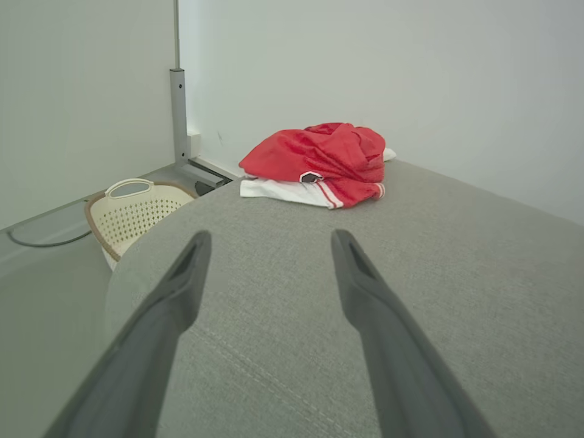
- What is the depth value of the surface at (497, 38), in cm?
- Roughly 58.1 centimeters
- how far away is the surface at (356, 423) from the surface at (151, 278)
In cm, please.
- Roughly 22.1 centimeters
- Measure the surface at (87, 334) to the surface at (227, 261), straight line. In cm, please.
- Roughly 45.0 centimeters
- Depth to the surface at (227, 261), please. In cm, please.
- Roughly 29.4 centimeters
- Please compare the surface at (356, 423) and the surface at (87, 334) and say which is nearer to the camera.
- The surface at (356, 423)
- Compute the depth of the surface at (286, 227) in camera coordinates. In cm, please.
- Roughly 33.4 centimeters
